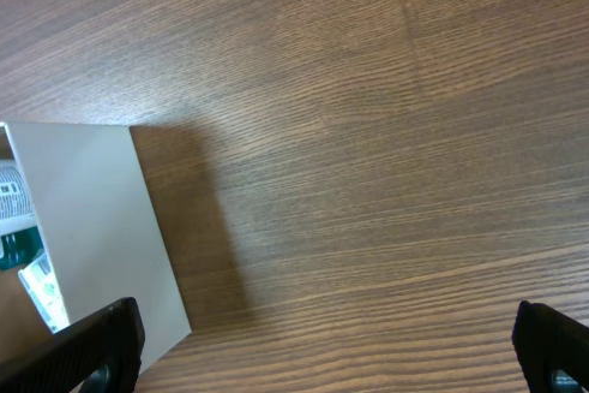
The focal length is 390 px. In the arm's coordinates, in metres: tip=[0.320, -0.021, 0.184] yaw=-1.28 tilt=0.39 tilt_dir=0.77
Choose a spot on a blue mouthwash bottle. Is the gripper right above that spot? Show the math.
Blue mouthwash bottle: pixel (4, 252)
Spot straight below the gripper: (390, 201)
Offset right in the image ≈ -0.312 m
Offset up in the image ≈ -0.046 m
Image right, in the arm's axes = (cos(yaw), sin(yaw)) = (cos(-1.28), sin(-1.28)) = (0.287, -0.958)
Image up, in the arm's axes = (-sin(yaw), cos(yaw)) = (0.958, 0.287)
Move = offset right × image right + offset up × image up = -0.312 × (0.287, -0.958) + (-0.046) × (0.958, 0.287) = (-0.134, 0.286) m
Goal = tip + move = (0.320, -0.021) + (-0.134, 0.286) = (0.186, 0.265) m
Distance to move = √((-0.134)² + 0.286²) = 0.316 m
Lined up (within 0.02 m)? 0.316 ≥ 0.02, so no
